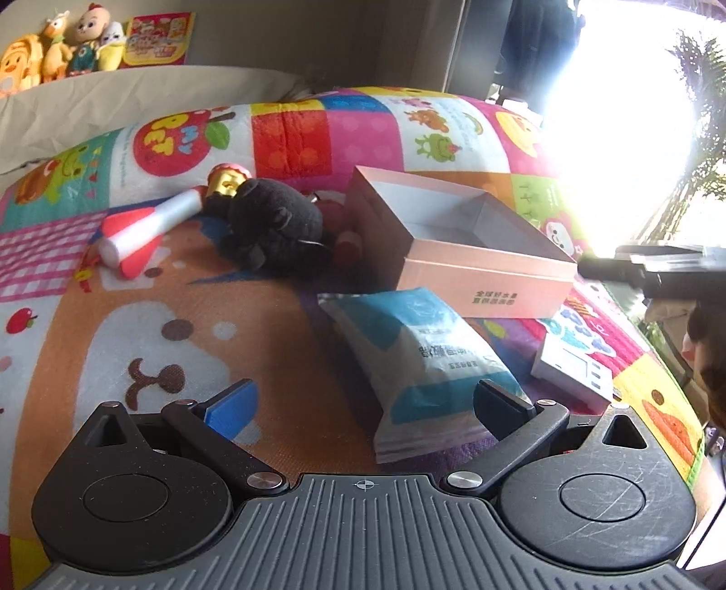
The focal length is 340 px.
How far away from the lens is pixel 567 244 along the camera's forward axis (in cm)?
53.1

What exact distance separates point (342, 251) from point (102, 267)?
8.68 inches

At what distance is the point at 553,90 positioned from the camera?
4.301ft

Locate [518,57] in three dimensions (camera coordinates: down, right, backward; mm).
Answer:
(-1153, 740, -1188)

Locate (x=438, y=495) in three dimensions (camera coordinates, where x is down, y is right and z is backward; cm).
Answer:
(3.8, 1.4, -5.7)

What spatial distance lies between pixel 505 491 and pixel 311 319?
20.0 cm

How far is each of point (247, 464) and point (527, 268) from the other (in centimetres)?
27.0

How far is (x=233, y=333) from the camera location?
0.21 metres

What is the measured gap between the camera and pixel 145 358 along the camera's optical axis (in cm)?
17.3

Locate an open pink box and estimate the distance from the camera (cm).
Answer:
(477, 282), 26.1 cm

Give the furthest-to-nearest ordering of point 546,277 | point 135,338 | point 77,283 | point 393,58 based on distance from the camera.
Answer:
point 393,58 → point 546,277 → point 77,283 → point 135,338

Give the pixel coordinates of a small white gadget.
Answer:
[574, 371]

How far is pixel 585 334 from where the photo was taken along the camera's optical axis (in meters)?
0.32

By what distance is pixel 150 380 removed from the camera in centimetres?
16.1

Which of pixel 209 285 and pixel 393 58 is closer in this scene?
pixel 209 285

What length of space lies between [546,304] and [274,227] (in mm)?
263

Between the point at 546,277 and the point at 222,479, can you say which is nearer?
the point at 222,479

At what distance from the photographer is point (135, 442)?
6.4cm

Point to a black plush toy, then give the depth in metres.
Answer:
(272, 223), 0.241 metres

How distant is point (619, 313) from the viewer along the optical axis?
40.4cm

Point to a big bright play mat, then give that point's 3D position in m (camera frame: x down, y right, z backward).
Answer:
(290, 150), at (-0.188, -0.092, -0.392)
